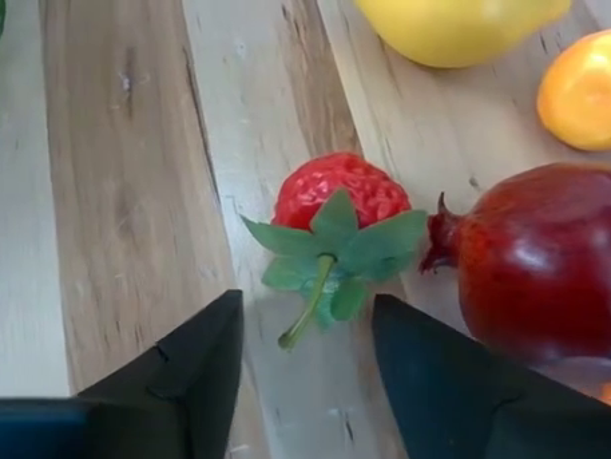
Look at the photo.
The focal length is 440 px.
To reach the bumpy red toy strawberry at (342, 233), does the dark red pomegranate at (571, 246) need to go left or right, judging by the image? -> left
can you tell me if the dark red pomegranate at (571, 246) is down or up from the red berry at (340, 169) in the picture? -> down
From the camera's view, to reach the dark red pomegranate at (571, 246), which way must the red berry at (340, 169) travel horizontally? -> right
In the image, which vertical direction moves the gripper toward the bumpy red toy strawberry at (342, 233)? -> up
